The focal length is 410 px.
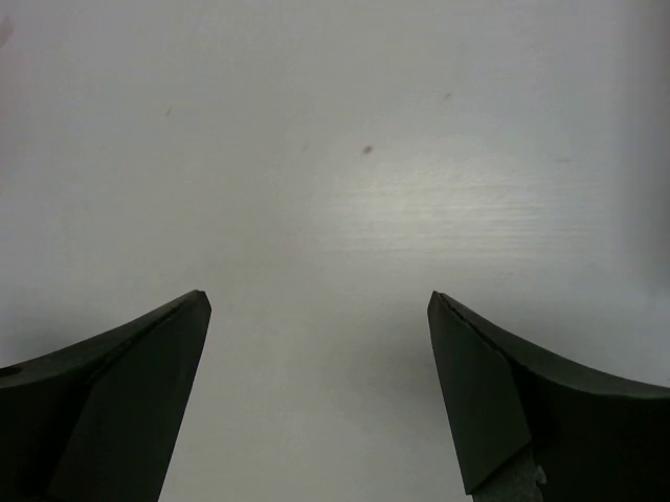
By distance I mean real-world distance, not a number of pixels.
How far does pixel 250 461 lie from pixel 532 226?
1.026ft

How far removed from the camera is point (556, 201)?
28.8 centimetres

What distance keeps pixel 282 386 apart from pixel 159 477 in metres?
0.255

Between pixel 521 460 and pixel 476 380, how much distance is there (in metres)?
0.025

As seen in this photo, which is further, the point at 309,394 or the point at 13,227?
the point at 13,227

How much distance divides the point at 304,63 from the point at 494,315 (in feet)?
0.850

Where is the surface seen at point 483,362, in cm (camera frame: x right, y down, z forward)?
(3.5, 2.5, 9.8)

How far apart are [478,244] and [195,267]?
0.837 ft

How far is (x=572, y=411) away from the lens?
6.2 cm

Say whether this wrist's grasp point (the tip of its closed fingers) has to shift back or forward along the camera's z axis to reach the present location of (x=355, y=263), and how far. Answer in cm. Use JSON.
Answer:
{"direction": "forward", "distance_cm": 18.8}

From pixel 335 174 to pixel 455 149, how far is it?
0.098 meters

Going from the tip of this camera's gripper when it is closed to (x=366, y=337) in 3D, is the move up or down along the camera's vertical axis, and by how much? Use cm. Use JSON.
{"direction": "down", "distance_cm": 4.9}

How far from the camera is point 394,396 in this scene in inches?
12.89

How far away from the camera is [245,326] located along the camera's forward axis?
1.220 ft

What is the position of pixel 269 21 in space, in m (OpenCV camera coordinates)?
(-0.058, -0.210, 0.361)

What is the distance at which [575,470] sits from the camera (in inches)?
2.51

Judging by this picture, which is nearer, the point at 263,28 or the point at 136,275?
the point at 263,28

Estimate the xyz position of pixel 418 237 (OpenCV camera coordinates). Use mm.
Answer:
(65, -15, 320)

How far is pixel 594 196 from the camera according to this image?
28.0 centimetres

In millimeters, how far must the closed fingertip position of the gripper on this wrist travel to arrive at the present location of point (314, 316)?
203

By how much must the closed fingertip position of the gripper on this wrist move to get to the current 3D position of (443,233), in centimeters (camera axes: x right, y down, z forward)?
(8.9, -3.5, 16.4)

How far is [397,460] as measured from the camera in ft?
1.073

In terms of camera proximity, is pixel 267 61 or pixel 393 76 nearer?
pixel 393 76

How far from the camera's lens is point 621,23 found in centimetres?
27.4

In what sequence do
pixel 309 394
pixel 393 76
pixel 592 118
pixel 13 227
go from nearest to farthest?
1. pixel 592 118
2. pixel 393 76
3. pixel 309 394
4. pixel 13 227

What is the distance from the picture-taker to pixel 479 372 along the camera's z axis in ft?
0.326

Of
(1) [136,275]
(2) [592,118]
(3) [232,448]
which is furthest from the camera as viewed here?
(1) [136,275]
